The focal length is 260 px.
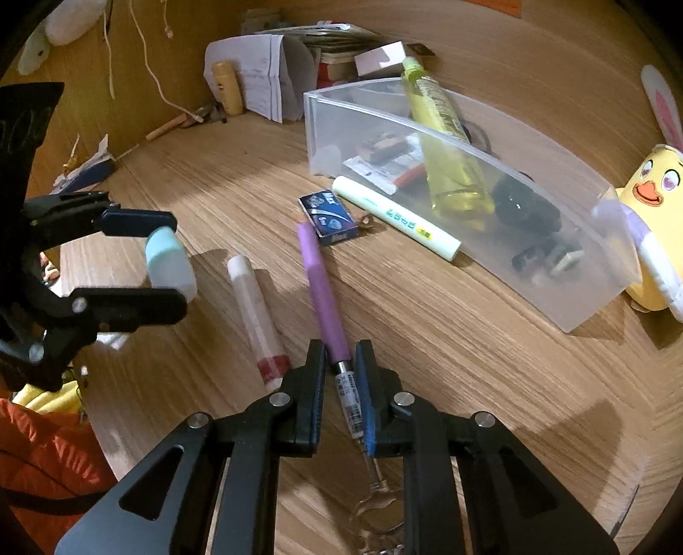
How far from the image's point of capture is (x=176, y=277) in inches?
4.16

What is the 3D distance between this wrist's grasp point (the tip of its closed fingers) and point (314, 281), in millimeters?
43

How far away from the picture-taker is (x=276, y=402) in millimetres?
76

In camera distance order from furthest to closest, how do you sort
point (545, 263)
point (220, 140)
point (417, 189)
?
point (220, 140) > point (417, 189) > point (545, 263)

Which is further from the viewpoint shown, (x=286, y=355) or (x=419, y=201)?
(x=419, y=201)

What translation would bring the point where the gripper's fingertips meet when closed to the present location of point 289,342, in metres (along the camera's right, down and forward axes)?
(-0.026, -0.006, 0.004)

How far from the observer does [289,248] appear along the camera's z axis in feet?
0.56

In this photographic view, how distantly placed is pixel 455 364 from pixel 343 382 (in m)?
0.06

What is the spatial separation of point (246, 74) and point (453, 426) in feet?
1.48

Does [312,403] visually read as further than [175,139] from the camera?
No

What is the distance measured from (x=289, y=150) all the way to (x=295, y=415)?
26.2 centimetres

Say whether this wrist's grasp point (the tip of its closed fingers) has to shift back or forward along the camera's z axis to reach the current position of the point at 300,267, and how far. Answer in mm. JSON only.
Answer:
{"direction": "forward", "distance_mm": 32}

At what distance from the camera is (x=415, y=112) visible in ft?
0.62

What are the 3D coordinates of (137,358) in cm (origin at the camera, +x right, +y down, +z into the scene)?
(-12.1, 4.5, 12.1)

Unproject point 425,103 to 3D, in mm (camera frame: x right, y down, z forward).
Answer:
(76, -155, 178)

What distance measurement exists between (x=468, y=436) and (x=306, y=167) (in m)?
0.24

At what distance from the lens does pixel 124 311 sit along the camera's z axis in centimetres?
7.9

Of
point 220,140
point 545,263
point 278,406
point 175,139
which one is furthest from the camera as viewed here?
point 175,139

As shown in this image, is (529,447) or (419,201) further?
(419,201)

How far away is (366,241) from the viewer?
0.17m

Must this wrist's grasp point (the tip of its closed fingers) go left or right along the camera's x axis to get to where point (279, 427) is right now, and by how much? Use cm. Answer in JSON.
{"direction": "left", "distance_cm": 1.8}

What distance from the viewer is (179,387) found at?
11.4cm

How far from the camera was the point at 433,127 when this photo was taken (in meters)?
0.17

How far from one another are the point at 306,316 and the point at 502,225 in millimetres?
125

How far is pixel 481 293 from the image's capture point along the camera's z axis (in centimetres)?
15.2

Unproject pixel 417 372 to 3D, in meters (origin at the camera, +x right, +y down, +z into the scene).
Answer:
(0.040, 0.045, 0.123)

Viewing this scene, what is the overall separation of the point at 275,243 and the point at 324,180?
84 mm
